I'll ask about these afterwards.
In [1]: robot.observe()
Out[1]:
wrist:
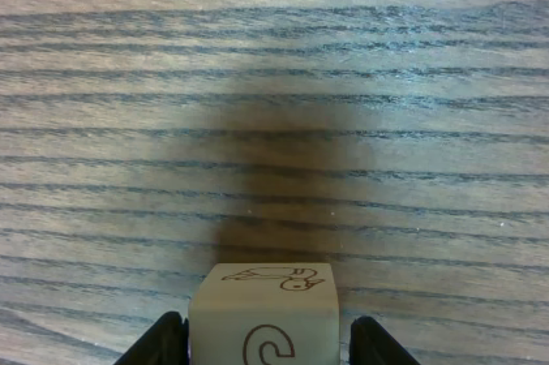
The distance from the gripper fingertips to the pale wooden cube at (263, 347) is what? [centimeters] about 1.5 centimeters
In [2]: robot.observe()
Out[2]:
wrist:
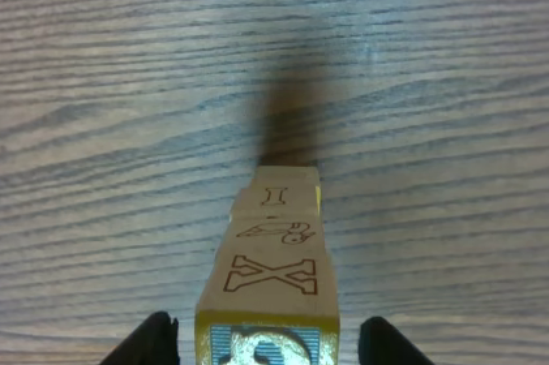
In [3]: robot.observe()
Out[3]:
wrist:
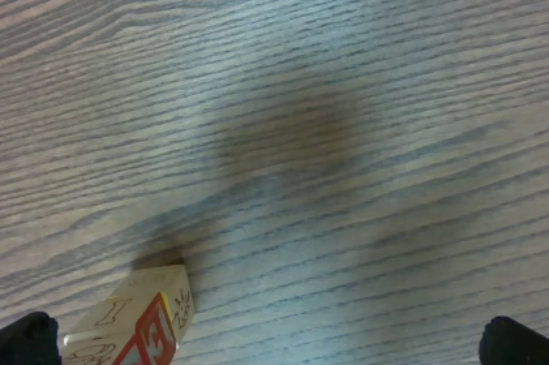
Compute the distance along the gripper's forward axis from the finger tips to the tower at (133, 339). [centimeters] about 4.6 centimeters
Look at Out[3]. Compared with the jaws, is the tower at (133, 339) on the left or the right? left
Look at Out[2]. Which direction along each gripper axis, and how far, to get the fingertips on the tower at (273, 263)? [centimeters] left by 0.1 centimeters, up by 0.9 centimeters, forward by 1.6 centimeters
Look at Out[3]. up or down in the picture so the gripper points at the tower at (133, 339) down
